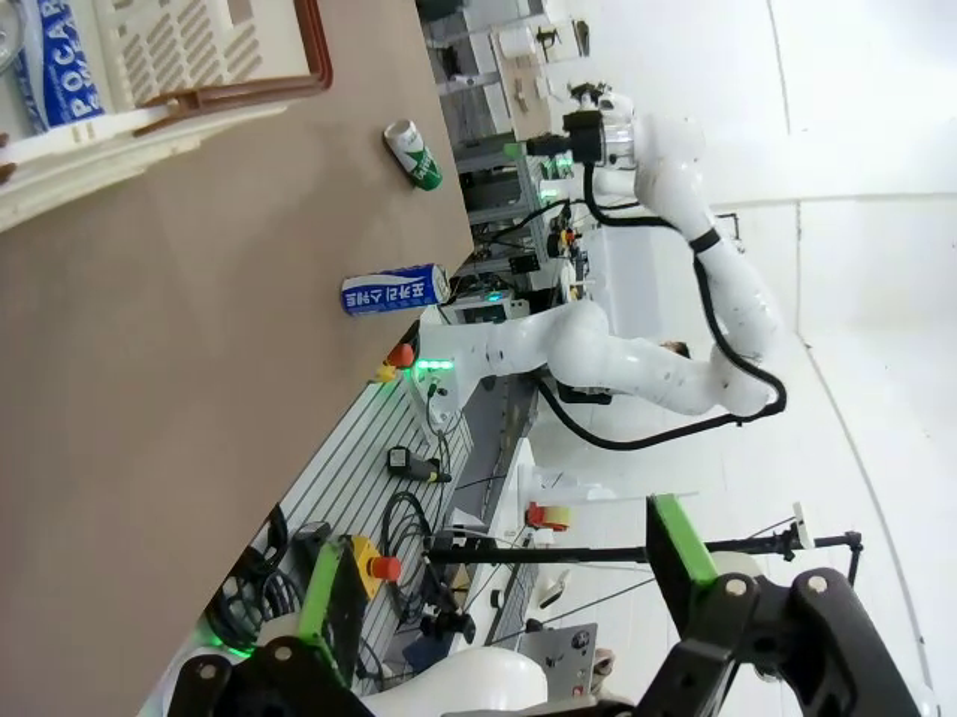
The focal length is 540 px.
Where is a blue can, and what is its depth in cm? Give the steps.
Position in the image: (410, 287)
Endpoints: (391, 271), (397, 309)
Apparent size = sqrt((397 - 391)^2 + (309 - 271)^2) = 38 px
Actual size ≈ 5.1 cm
Depth = focal length * actual size / apparent size = 540 * 5.1 / 38 = 72.5 cm
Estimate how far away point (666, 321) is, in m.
3.851
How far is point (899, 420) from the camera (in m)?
2.525
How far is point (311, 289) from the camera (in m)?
0.672
